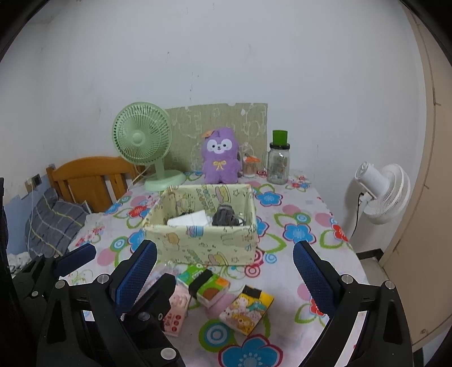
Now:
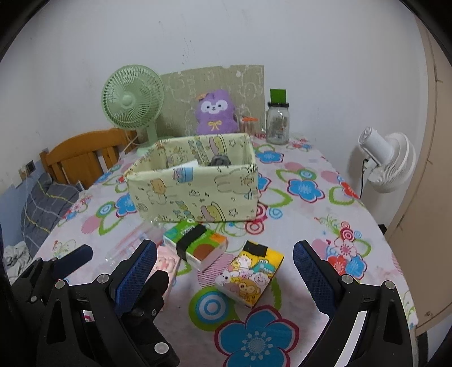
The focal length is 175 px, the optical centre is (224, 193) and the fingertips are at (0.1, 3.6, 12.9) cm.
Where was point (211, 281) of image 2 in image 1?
[216, 315]
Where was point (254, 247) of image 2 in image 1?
[251, 290]
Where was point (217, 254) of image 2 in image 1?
[221, 294]
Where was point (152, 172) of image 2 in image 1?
[168, 226]
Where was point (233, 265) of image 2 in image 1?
[234, 304]
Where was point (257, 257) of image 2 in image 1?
[253, 299]
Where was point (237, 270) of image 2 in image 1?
[237, 308]
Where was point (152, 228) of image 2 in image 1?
[166, 268]
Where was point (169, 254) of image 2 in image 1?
[182, 292]
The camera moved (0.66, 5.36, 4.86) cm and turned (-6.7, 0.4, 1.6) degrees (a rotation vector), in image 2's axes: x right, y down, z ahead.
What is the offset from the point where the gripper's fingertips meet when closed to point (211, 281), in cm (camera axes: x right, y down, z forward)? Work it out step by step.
Same point in image 1: (216, 315)
Lens distortion: too large to triangulate
Depth by eye ≈ 19.0 cm
Right of the camera ≈ -1.6 cm
Down from the camera ≈ 10.6 cm
From the fingertips = (right, down, depth) - fingertips = (-1.6, 10.6, 19.0) - (0.1, 3.6, 12.9) = (-1.7, 7.0, 6.1) cm
Between the fingers? no
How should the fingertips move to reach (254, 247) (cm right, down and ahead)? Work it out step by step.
Same point in image 1: (251, 290)
Lens distortion: too large to triangulate
Depth by eye ≈ 20.0 cm
Right of the camera ≈ 3.6 cm
Down from the camera ≈ 6.5 cm
From the fingertips = (right, down, depth) - fingertips = (3.6, 6.5, 20.0) - (0.1, 3.6, 12.9) = (3.5, 2.9, 7.1) cm
Between the fingers? no
